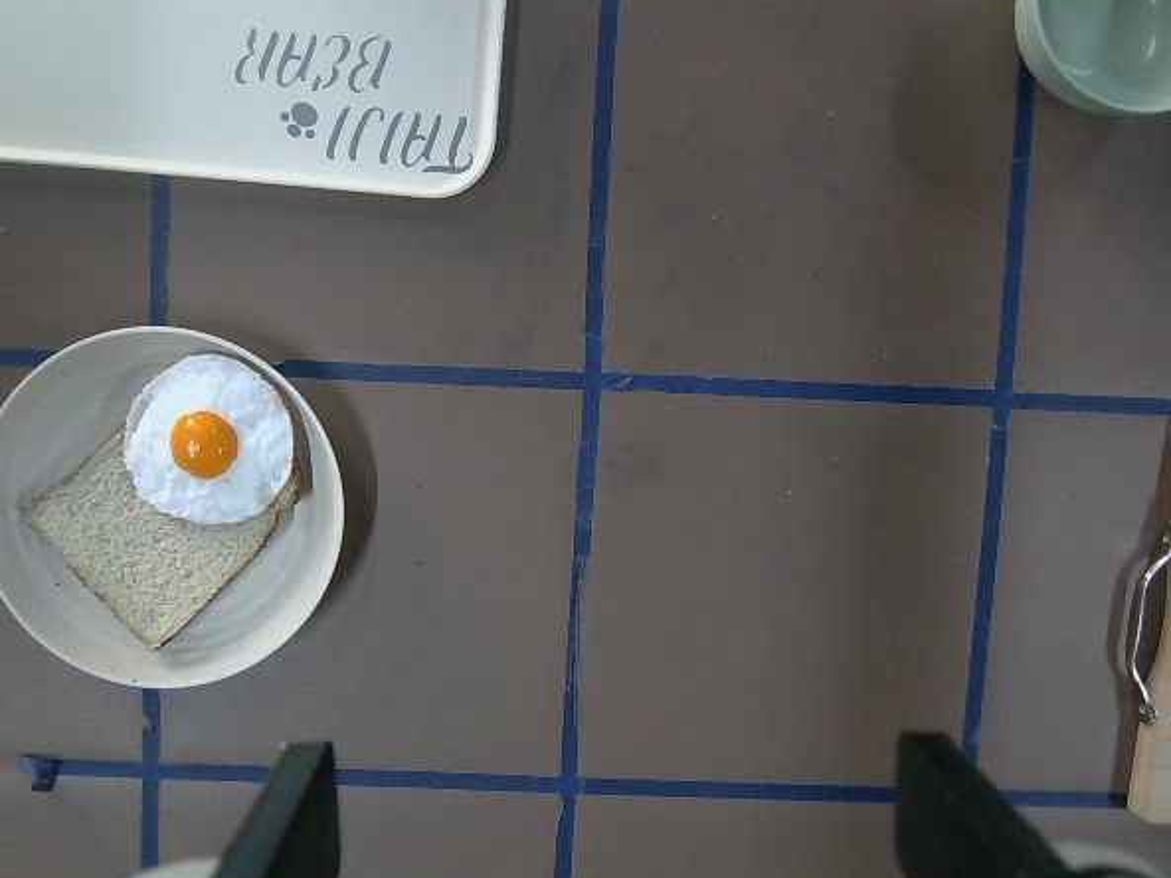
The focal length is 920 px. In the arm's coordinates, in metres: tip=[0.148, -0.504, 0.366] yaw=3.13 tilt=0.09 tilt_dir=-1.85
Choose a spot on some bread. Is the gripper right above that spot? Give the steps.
Bread: at (157, 568)
Where the gripper would land: (550, 512)
Gap right in the picture ≈ -0.219 m
Gap up in the picture ≈ -0.023 m
Picture right, in the arm's axes = (cos(yaw), sin(yaw)) = (cos(3.13), sin(3.13)) = (-1.000, 0.012)
Picture up, in the arm's axes = (-sin(yaw), cos(yaw)) = (-0.012, -1.000)
Move = gap right × picture right + gap up × picture up = -0.219 × (-1.000, 0.012) + (-0.023) × (-0.012, -1.000) = (0.219, 0.020) m
Target = tip + move = (0.148, -0.504) + (0.219, 0.020) = (0.367, -0.484) m
Distance to move = √(0.219² + 0.020²) = 0.220 m
Lined up (within 0.02 m)? 0.220 ≥ 0.02, so no
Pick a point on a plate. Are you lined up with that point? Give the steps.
Plate: at (70, 404)
Where the gripper would land: (550, 512)
Gap right in the picture ≈ -0.263 m
Gap up in the picture ≈ 0.069 m
Picture right, in the arm's axes = (cos(yaw), sin(yaw)) = (cos(3.13), sin(3.13)) = (-1.000, 0.012)
Picture up, in the arm's axes = (-sin(yaw), cos(yaw)) = (-0.012, -1.000)
Move = gap right × picture right + gap up × picture up = -0.263 × (-1.000, 0.012) + 0.069 × (-0.012, -1.000) = (0.262, -0.072) m
Target = tip + move = (0.148, -0.504) + (0.262, -0.072) = (0.410, -0.576) m
Distance to move = √(0.262² + (-0.072)²) = 0.272 m
Lined up (within 0.02 m)? 0.272 ≥ 0.02, so no
